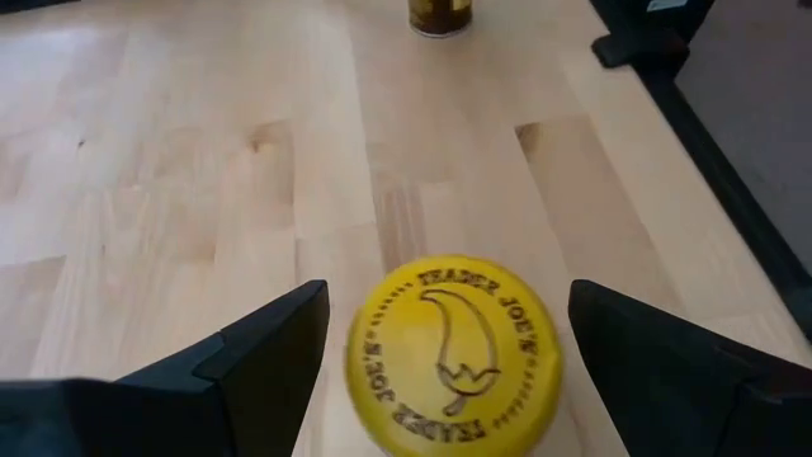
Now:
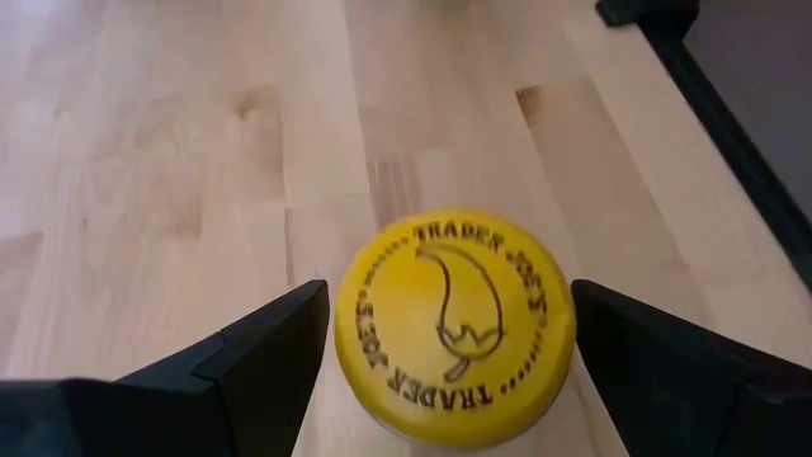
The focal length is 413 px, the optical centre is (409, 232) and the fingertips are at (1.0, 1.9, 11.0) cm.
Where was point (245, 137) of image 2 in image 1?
[258, 169]
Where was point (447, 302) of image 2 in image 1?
[447, 343]
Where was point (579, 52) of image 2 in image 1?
[576, 91]
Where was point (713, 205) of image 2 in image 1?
[705, 240]
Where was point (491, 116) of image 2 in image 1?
[492, 151]
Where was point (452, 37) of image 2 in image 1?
[456, 76]
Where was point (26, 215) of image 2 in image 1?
[48, 240]
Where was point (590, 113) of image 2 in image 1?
[587, 150]
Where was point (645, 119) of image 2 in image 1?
[640, 158]
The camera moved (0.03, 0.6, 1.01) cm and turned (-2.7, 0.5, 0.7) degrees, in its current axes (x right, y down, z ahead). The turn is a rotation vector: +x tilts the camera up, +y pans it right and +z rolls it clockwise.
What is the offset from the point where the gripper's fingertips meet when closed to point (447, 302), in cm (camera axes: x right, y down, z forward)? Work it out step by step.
Match in image 1: (447, 343)
Lens distortion: small
Corrected for the turn = (447, 343) rotated by (2.7, -0.5, -0.7) degrees = (444, 322)
Disparity in y = 322 - 302 = 20 px
Pixels from centre = 322 - 232 = 90 px
Depth = (focal length × move down - pixels from centre × move ahead) / disparity = (413 × 0.6 - 90 × 1.01) / 20 = (247.8 - 90.9) / 20 = 156.9 / 20 = 7.8 cm
Right of the camera = (x - centre x) × depth / focal length = (447 - 409) × 7.8 / 413 = 0.7 cm
Down from the camera = (y - centre y) × depth / focal length = (302 - 232) × 7.8 / 413 = 1.3 cm
Offset = (right, down, depth) - fingertips = (0.7, 1.3, 7.8) - (1.0, 1.9, 11.0) = (-0.3, -0.6, -3.2) cm
Between the fingers? maybe
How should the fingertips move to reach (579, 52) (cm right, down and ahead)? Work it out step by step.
Match in image 1: (576, 91)
Lens distortion: small, but the shift is too small to rely on once the turn is undone
Depth ≈ 25.5 cm
Right of the camera ≈ 10.6 cm
Down from the camera ≈ -11.3 cm
Offset = (right, down, depth) - fingertips = (10.6, -11.3, 25.5) - (1.0, 1.9, 11.0) = (9.6, -13.2, 14.5) cm
Between the fingers? no
